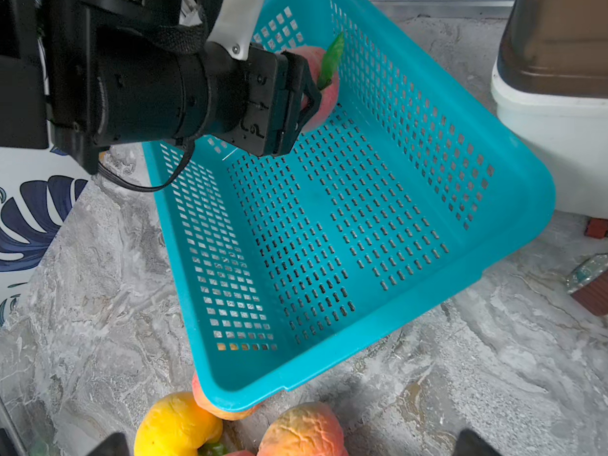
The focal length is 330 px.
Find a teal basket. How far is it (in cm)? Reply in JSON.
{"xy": [324, 242], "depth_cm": 35.1}
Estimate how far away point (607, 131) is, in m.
0.17
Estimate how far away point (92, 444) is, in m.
0.41
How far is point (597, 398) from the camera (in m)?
0.23
